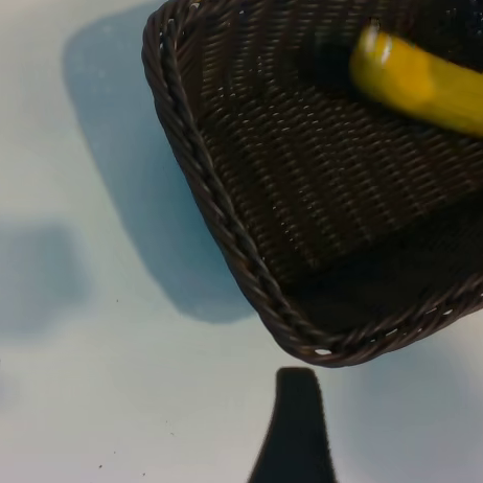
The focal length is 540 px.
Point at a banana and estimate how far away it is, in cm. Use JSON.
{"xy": [450, 90], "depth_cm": 36.4}
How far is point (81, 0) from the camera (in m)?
0.378
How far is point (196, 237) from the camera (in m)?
0.349
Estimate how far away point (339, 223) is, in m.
0.359
